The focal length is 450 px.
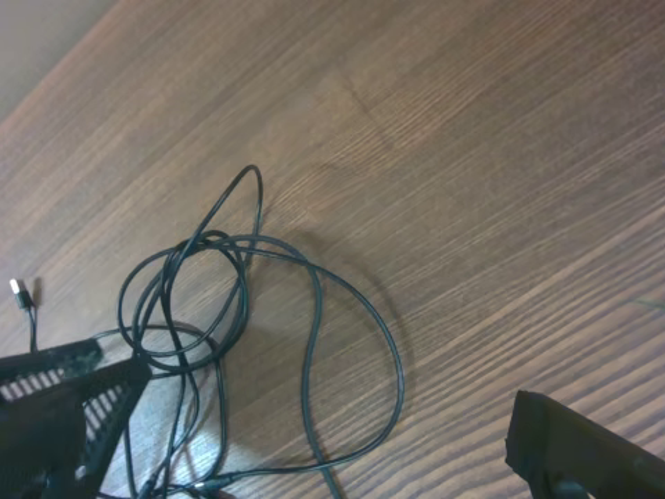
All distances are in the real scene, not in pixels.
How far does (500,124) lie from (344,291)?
14.5 cm

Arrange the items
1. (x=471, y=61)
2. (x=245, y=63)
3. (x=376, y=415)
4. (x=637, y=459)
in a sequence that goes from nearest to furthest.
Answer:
(x=637, y=459), (x=376, y=415), (x=471, y=61), (x=245, y=63)

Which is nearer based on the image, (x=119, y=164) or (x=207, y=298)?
(x=207, y=298)

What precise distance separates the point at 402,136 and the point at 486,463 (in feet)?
0.68

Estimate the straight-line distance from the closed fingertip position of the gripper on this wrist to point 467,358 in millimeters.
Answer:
189

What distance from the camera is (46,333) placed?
0.40 meters

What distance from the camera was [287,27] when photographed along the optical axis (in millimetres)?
378

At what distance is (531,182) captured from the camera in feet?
0.89

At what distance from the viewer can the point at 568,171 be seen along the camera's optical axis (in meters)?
0.27

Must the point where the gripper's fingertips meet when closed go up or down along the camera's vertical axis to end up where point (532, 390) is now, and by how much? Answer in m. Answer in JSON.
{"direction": "down", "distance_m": 0.040}

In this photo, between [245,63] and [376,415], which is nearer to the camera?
[376,415]

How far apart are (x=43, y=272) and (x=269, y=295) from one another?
0.858 ft

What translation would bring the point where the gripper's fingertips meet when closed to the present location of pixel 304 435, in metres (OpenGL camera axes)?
(-0.012, -0.085, -0.192)

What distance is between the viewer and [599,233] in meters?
0.25

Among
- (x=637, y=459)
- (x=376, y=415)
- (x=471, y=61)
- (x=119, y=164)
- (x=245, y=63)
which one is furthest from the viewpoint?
(x=119, y=164)

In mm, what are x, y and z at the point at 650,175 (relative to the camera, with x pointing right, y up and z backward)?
(170, 40, -250)

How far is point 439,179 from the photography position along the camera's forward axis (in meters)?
0.29

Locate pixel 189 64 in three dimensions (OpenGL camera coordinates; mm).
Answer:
(-136, 175, -415)

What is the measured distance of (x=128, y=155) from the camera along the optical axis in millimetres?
417

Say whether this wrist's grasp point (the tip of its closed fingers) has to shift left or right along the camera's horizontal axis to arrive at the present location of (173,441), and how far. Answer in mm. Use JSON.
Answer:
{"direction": "left", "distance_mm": 110}

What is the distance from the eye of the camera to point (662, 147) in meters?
0.25

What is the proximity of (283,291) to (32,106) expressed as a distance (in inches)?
16.47

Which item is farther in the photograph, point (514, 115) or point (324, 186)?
point (324, 186)

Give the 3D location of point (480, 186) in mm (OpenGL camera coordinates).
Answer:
(91, 39, -283)

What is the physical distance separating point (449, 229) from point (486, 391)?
97 mm

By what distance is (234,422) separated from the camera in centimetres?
30.7

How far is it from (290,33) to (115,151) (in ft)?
0.66
